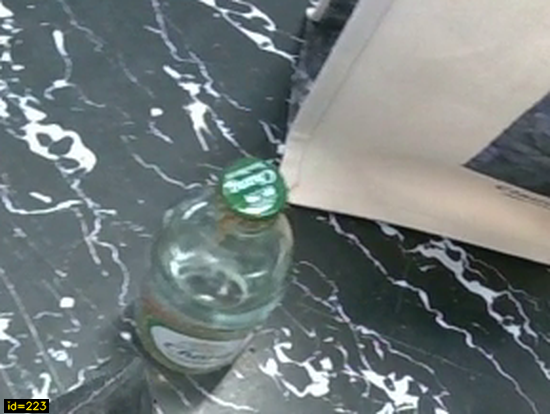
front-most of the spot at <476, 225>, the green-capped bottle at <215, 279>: The green-capped bottle at <215, 279>
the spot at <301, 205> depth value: 0.481 m
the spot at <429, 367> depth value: 0.454 m
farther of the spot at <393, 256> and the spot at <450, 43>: The spot at <393, 256>
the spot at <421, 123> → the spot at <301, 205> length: 0.105 m
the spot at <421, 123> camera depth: 0.410 m
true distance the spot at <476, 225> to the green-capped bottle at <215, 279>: 0.230 m
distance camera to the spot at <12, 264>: 0.423 m
